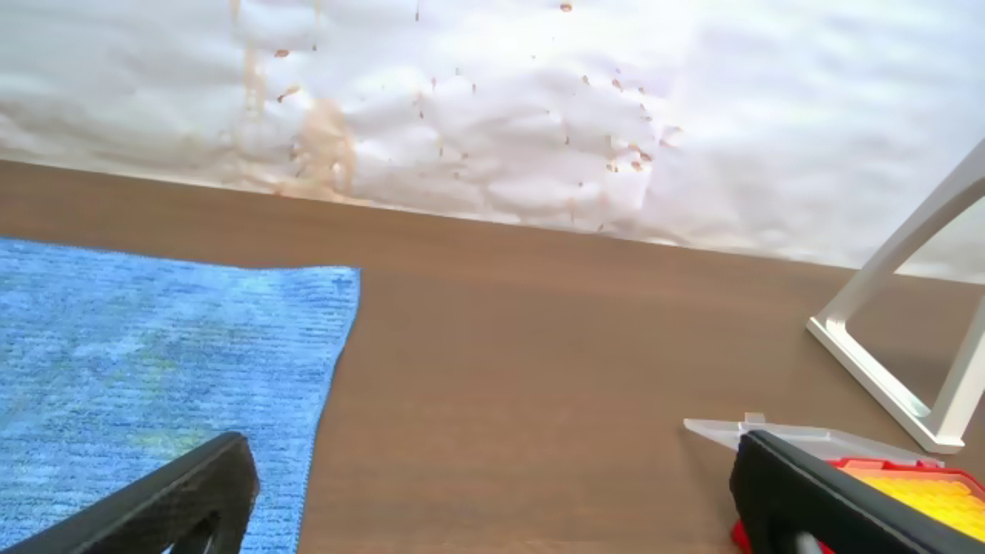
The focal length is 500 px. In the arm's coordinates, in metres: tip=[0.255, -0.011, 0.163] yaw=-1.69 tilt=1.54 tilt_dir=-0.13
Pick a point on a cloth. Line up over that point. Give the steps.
Cloth: pixel (146, 377)
Spot straight below the gripper: below the picture
Offset right in the picture ≈ -0.201 m
Offset up in the picture ≈ 0.168 m
Picture right, in the arm's axes = (cos(yaw), sin(yaw)) = (cos(-1.69), sin(-1.69)) = (-0.119, -0.993)
Picture up, in the arm's axes = (-sin(yaw), cos(yaw)) = (0.993, -0.119)
Move = offset right × picture right + offset up × picture up = -0.201 × (-0.119, -0.993) + 0.168 × (0.993, -0.119) = (0.191, 0.180) m
Goal = tip + move = (0.255, -0.011) + (0.191, 0.180) = (0.446, 0.169) m
Length of the move = √(0.191² + 0.180²) = 0.262 m
Already lined up (within 0.02 m)? 0.262 ≥ 0.02, so no
